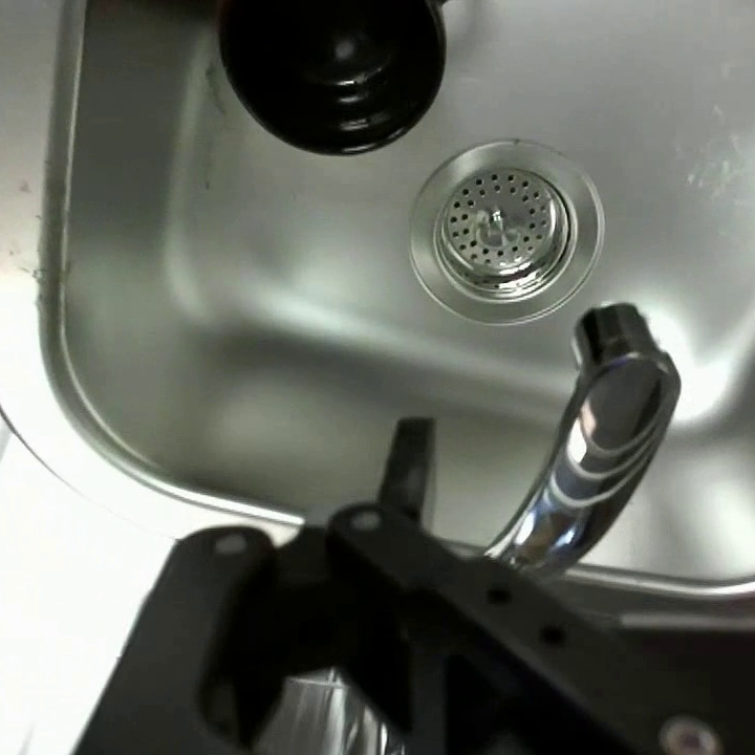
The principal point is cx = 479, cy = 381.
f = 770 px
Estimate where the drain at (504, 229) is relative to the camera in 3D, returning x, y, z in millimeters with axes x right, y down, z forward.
(16, -95, 484)
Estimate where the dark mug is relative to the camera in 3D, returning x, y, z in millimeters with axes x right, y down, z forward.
(-61, -133, 320)
